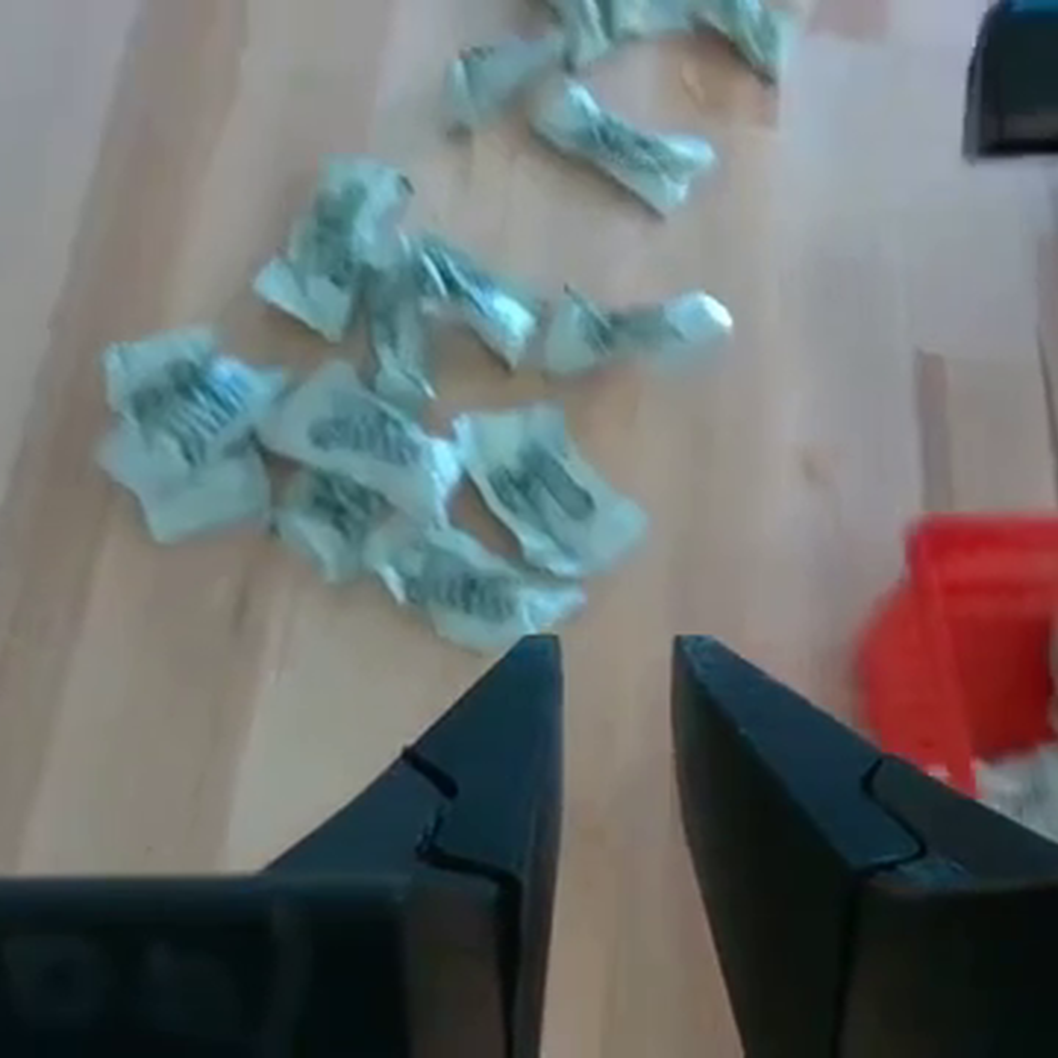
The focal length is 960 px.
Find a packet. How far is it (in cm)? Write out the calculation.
Position in the image: (653, 163)
Edge pixels: (553, 95), (692, 183)
Span in the image = sqrt((692 - 553)^2 + (183 - 95)^2) = 165 px
Actual span ≈ 5.2 cm
Distance from the camera = focal length * actual span / span in the image = 960 * 5.2 / 165 = 30.3 cm
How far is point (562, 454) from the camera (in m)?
0.26
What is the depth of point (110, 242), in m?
0.27
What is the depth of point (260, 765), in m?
0.23
